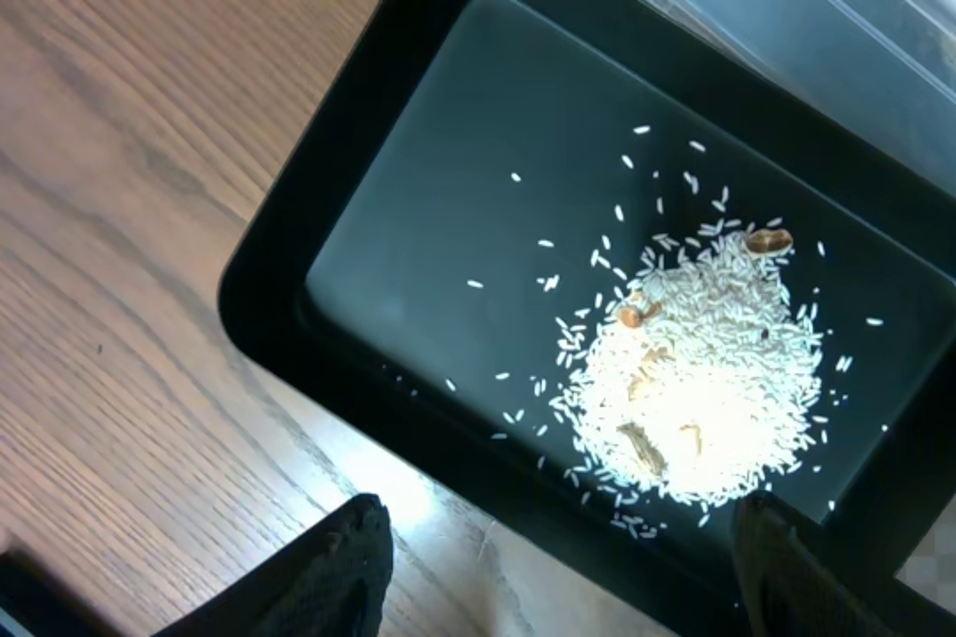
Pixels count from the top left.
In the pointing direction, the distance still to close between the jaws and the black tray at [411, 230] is 17.0 cm.
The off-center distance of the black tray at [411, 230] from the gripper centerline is 6.3 cm to the left.
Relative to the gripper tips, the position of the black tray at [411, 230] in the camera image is higher.
